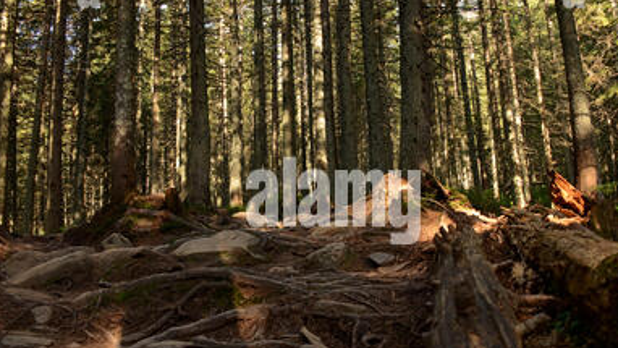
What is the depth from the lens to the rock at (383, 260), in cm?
589.1
